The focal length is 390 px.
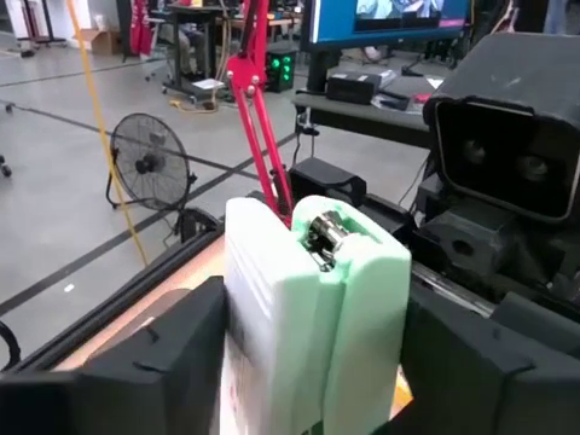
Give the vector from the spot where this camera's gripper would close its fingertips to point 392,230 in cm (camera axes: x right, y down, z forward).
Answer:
(3.6, -1.5, 5.0)

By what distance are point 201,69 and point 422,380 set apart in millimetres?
5098

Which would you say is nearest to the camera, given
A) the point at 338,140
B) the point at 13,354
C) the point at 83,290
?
the point at 13,354

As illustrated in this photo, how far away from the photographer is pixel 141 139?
2.127 m

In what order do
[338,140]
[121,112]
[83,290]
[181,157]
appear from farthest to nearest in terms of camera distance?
[121,112]
[338,140]
[181,157]
[83,290]

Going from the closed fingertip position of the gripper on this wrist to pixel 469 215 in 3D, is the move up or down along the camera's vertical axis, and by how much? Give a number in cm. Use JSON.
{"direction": "up", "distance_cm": 2.1}

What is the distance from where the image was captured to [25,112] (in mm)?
3797

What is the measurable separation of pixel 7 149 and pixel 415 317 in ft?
12.412

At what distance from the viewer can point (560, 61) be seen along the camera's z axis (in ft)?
0.369

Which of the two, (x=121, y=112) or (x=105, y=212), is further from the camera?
(x=121, y=112)

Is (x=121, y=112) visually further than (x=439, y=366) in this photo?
Yes

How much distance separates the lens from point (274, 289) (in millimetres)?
74

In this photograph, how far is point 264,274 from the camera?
77mm

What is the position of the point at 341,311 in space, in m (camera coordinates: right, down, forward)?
(0.010, 0.019, 0.081)

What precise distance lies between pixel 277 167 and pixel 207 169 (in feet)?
8.411

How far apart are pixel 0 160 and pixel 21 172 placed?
0.147m

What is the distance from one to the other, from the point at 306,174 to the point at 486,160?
0.266 feet

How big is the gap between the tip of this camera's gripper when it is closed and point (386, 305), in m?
0.031

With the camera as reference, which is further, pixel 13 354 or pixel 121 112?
pixel 121 112

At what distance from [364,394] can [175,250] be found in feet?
1.756

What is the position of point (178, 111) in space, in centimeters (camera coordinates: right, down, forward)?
(-120.2, -113.3, 414.0)

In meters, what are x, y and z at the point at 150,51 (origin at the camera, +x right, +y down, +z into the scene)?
(-1.835, -2.181, 5.038)

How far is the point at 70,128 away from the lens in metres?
3.536

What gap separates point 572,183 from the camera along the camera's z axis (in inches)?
4.48

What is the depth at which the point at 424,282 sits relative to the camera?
0.161 m

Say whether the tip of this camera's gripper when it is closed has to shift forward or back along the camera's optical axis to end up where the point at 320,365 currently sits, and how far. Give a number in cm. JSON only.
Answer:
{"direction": "back", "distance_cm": 2.7}

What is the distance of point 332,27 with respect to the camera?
0.870m
